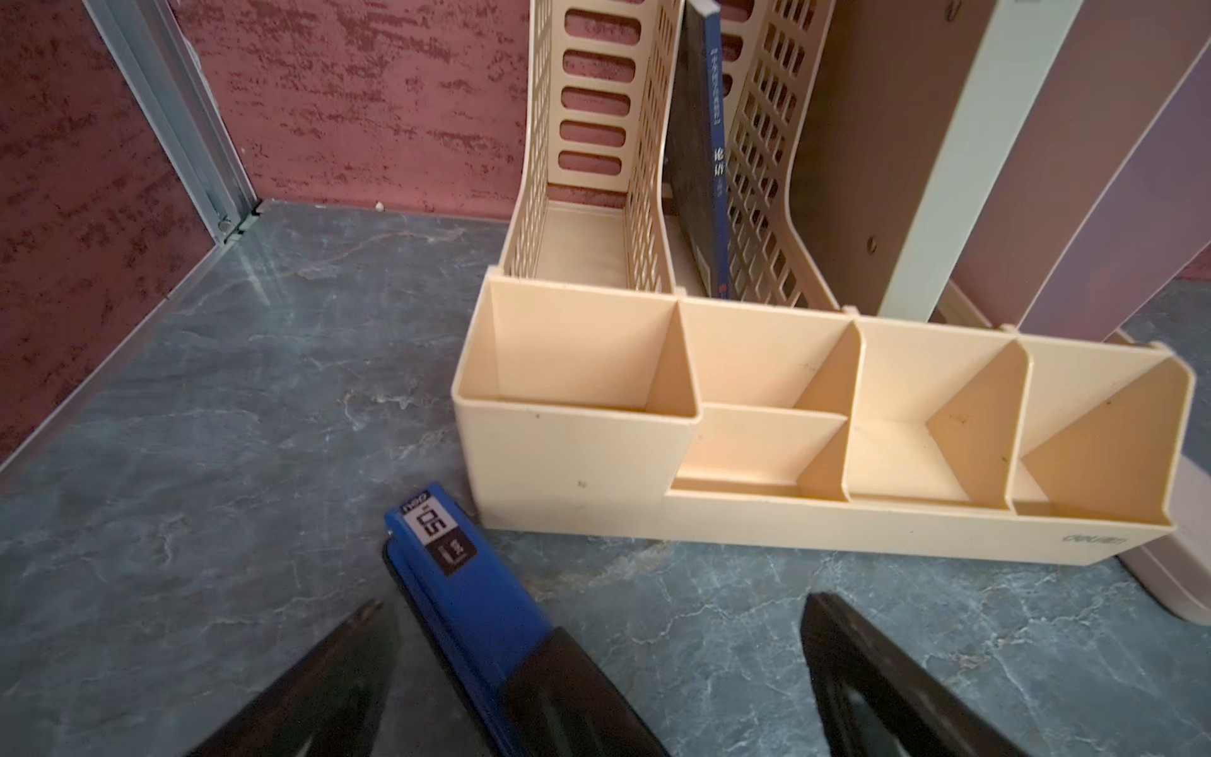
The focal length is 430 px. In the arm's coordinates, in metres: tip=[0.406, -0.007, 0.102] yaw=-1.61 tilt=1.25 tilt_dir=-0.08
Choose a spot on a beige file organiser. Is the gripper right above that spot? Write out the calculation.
Beige file organiser: pixel (576, 473)
Where the gripper would land: (582, 667)
Error right in the image ≈ -0.004 m
Error up in the image ≈ 0.058 m
Image right, in the arm's axes = (cos(yaw), sin(yaw)) = (cos(-1.61), sin(-1.61)) = (-0.039, -0.999)
Image up, in the arm's axes = (-sin(yaw), cos(yaw)) = (0.999, -0.039)
Move = error right × image right + error up × image up = -0.004 × (-0.039, -0.999) + 0.058 × (0.999, -0.039) = (0.058, 0.002) m
New position = tip + move = (0.406, -0.007) + (0.058, 0.002) = (0.464, -0.005) m
Length of the move = √(0.058² + 0.002²) = 0.058 m
Lined up (within 0.02 m)? 0.058 ≥ 0.02, so no
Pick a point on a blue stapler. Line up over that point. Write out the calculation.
Blue stapler: pixel (460, 576)
Where the gripper would land: (582, 667)
Error right in the image ≈ -0.043 m
Error up in the image ≈ 0.026 m
Image right, in the arm's axes = (cos(yaw), sin(yaw)) = (cos(-1.61), sin(-1.61)) = (-0.039, -0.999)
Image up, in the arm's axes = (-sin(yaw), cos(yaw)) = (0.999, -0.039)
Move = error right × image right + error up × image up = -0.043 × (-0.039, -0.999) + 0.026 × (0.999, -0.039) = (0.028, 0.042) m
New position = tip + move = (0.406, -0.007) + (0.028, 0.042) = (0.434, 0.035) m
Length of the move = √(0.028² + 0.042²) = 0.050 m
Lined up before moving (within 0.02 m)? 0.050 ≥ 0.02, so no
